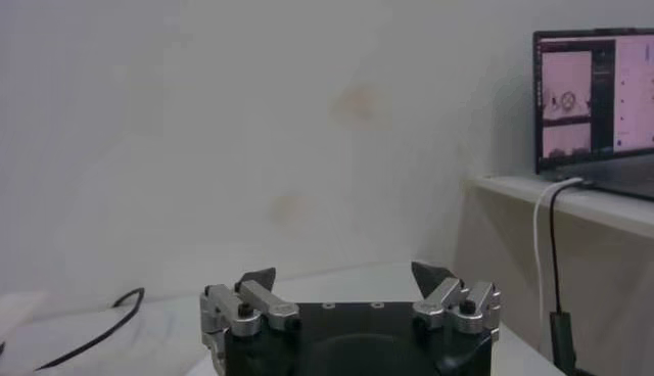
The Euclidean distance from point (170, 246) to the laptop at (594, 103) measures 85.2 cm.
Point (186, 267) sits 61.1 cm from the camera.
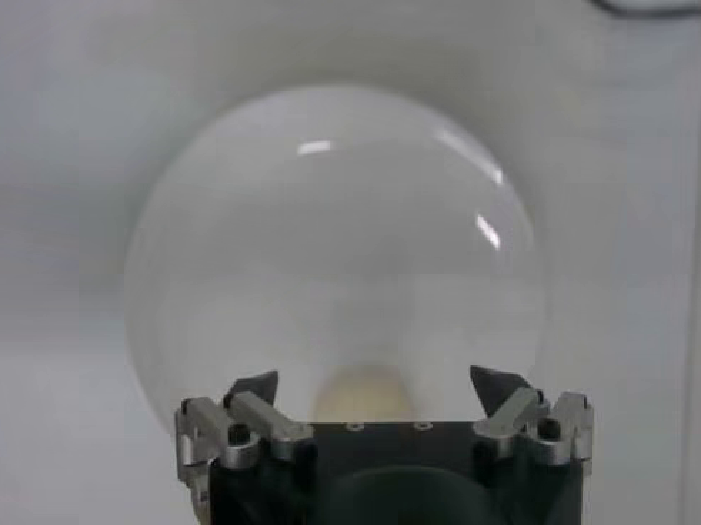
The Euclidean distance from point (596, 171) to the plate at (326, 243) measures 24.8 cm.
The plate at (326, 243) sits 36.4 cm from the camera.
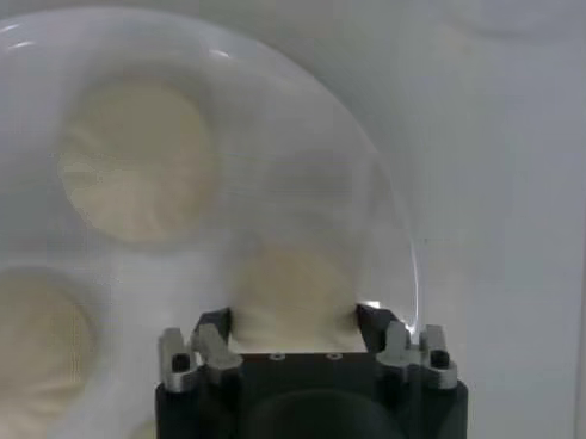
The Euclidean distance from the plate at (372, 214) to point (31, 229) measures 19.1 cm.
The plate at (372, 214) sits 24.7 cm from the camera.
